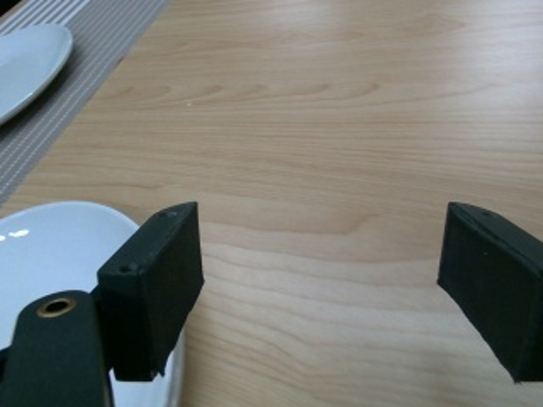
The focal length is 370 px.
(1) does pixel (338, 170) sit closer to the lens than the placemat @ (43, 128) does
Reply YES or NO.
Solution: YES.
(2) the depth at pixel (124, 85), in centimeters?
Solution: 32.9
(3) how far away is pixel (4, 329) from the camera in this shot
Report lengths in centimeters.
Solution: 20.0
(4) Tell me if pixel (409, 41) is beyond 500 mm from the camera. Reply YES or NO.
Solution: NO.
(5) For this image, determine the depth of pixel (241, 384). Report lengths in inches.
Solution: 6.0
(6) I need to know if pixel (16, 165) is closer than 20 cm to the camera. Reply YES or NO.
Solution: NO.
